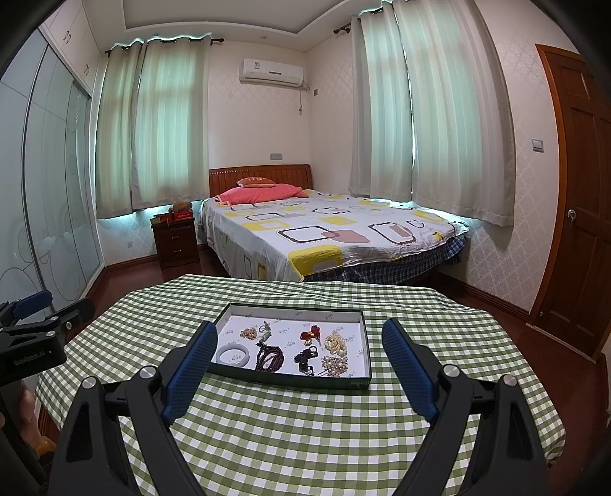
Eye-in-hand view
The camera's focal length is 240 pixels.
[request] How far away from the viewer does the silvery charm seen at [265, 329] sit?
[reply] 0.52 metres
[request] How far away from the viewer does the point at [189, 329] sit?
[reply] 0.52 metres
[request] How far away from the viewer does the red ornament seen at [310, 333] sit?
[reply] 0.50 metres
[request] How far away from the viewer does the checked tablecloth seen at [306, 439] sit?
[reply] 0.27 metres
